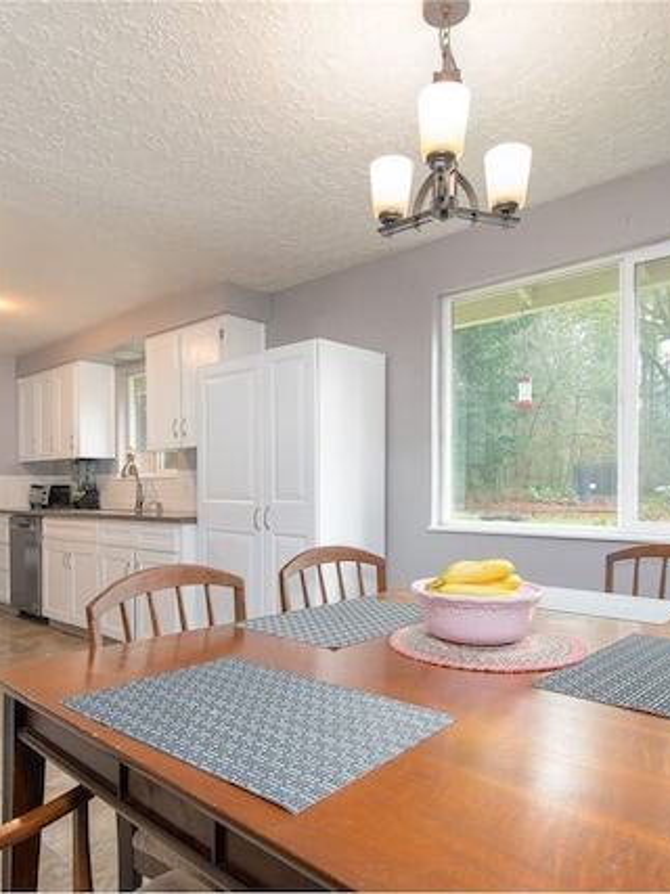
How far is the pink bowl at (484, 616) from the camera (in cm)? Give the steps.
Endpoints: (411, 592), (541, 595)
Real size ~ 26.9 cm
Apparent size = sqrt((541 - 411)**2 + (595 - 592)**2) = 130 px
Focal length ~ 620 px
Distance from the camera = focal length * real size / apparent size = 620 * 26.9 / 130 = 128.3 cm
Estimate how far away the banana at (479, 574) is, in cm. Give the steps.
Endpoints: (438, 577), (515, 573)
Real size ~ 16.9 cm
Apparent size = sqrt((515 - 438)**2 + (577 - 573)**2) = 77 px
Distance from the camera = focal length * real size / apparent size = 620 * 16.9 / 77 = 136.1 cm
